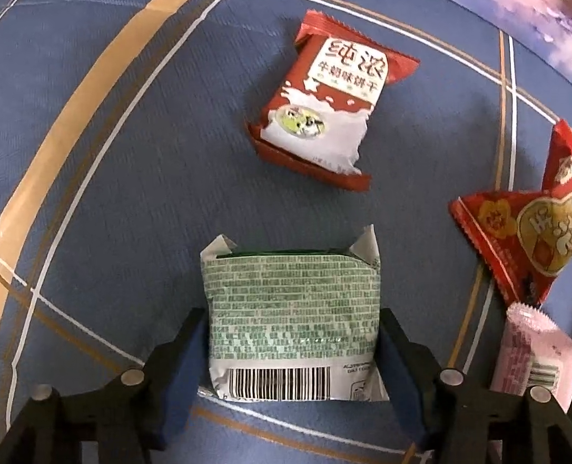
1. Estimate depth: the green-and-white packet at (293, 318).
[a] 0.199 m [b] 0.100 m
[b] 0.100 m
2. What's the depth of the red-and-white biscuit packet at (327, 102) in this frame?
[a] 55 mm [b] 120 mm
[b] 120 mm
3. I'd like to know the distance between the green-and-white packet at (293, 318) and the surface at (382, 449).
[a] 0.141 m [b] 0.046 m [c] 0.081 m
[c] 0.081 m
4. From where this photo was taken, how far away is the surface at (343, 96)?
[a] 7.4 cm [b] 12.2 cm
[b] 12.2 cm
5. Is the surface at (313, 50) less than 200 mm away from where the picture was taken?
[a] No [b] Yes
[b] Yes
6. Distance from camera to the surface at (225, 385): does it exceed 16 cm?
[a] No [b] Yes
[a] No
